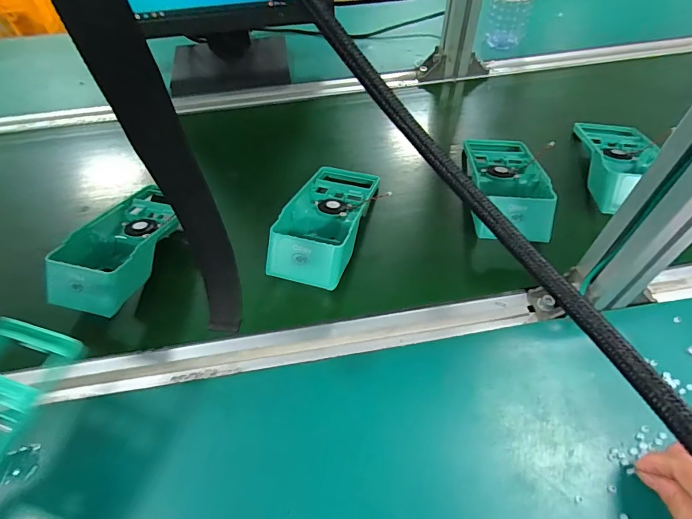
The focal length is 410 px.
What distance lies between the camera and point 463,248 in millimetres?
464

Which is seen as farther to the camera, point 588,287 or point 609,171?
point 609,171

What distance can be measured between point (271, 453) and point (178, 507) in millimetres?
78

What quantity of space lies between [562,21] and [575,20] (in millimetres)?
19

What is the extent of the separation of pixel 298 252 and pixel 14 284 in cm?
71.9

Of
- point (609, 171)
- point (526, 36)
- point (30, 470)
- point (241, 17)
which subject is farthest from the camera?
point (526, 36)

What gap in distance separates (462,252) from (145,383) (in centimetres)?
35.0

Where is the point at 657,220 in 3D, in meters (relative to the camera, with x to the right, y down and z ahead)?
(0.228, -0.028, 0.296)

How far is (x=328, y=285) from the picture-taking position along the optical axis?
0.41 meters

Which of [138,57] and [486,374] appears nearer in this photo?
[138,57]

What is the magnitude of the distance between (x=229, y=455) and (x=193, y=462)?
30 mm

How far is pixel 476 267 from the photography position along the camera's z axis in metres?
0.44

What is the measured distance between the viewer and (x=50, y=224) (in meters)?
0.86

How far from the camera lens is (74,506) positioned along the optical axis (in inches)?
12.50

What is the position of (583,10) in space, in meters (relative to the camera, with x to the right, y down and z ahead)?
(0.386, -0.404, 0.659)

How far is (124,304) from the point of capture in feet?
1.36

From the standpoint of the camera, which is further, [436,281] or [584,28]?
[584,28]

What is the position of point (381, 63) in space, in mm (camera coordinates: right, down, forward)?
(61, -342, 708)

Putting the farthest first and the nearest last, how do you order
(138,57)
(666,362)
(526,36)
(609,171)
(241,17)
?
(526,36) > (241,17) > (609,171) > (666,362) > (138,57)

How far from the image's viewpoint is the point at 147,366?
0.39m

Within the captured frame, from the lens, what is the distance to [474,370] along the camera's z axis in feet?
1.22

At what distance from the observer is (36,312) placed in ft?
2.83

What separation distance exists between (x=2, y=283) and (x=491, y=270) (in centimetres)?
86.6
